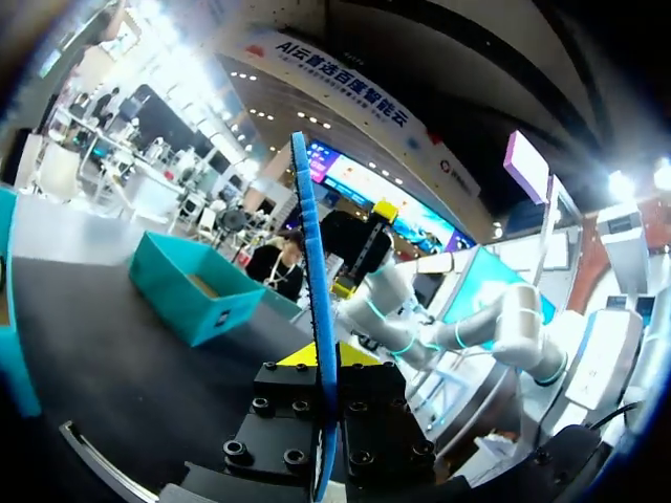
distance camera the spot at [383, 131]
4.92 meters
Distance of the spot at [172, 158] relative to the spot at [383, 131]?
5.46 meters
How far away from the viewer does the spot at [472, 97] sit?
2.91 meters
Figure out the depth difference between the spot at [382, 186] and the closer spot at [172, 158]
2.69 meters
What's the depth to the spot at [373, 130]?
4.89 meters
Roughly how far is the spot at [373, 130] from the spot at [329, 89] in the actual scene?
1.64 meters
